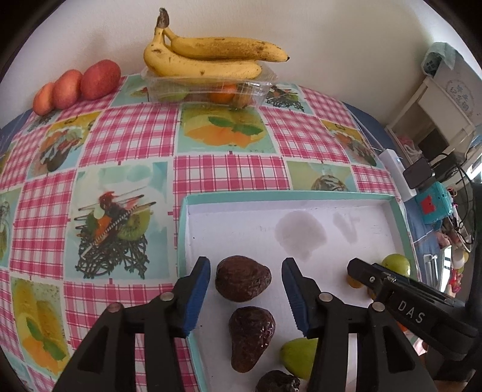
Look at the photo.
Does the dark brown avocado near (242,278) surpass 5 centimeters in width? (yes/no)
No.
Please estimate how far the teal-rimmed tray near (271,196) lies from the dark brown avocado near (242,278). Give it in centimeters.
Looks like 7.5 centimeters.
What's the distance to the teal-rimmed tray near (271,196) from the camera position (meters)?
Estimated at 0.159 meters.
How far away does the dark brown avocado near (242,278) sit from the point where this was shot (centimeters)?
Its depth is about 11.6 centimeters.
